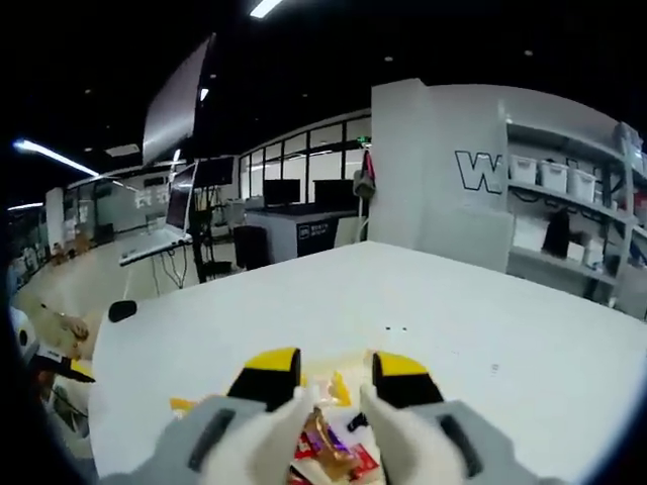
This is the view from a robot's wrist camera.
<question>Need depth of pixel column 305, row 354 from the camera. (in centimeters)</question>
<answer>Roughly 32.4 centimeters.</answer>
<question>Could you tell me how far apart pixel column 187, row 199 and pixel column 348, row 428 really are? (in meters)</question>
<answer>Roughly 0.696 meters.</answer>
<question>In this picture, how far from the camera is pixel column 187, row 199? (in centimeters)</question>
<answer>Roughly 53.3 centimeters.</answer>
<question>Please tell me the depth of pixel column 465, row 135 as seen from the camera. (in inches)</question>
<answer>Roughly 69.5 inches.</answer>
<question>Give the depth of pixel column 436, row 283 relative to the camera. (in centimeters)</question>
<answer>Roughly 59.6 centimeters.</answer>
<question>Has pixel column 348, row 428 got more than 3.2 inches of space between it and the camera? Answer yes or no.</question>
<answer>Yes.</answer>
